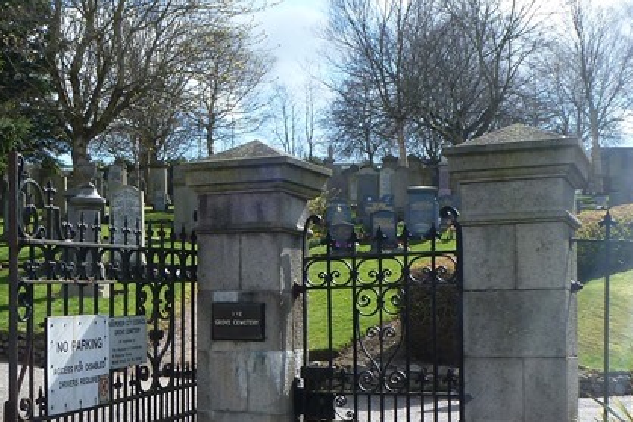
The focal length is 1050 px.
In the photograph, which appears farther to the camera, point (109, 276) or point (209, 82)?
point (209, 82)

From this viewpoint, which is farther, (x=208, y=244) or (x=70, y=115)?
(x=70, y=115)

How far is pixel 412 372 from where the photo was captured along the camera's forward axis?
13.1 m

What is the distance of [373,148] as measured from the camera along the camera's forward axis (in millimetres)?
50891

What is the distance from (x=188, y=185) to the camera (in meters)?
6.93

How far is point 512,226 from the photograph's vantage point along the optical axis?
6.46 metres

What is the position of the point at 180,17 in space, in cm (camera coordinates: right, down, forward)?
(-397, -569, 3068)

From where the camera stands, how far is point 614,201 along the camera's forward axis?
103ft

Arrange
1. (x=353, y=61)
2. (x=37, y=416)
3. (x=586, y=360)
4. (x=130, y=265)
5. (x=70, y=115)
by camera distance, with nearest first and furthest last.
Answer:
(x=37, y=416) < (x=130, y=265) < (x=586, y=360) < (x=70, y=115) < (x=353, y=61)

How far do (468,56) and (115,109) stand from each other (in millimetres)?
21155

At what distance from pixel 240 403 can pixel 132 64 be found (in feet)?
80.1

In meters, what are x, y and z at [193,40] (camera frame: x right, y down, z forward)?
(-3.62, -5.02, 30.68)

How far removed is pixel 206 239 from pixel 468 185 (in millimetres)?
1693

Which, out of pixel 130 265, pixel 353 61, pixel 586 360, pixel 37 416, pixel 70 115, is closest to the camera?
pixel 37 416

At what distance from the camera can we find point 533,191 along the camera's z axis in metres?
6.40

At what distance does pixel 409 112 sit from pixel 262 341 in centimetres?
4051

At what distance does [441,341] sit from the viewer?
13.3 meters

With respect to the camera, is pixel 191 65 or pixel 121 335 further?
pixel 191 65

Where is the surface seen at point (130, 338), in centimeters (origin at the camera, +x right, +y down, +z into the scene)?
(-113, 78, 632)

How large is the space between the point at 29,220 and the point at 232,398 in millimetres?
2031

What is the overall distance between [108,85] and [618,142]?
110 ft

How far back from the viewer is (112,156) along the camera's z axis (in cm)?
4165

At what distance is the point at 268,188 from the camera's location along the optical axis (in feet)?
22.1
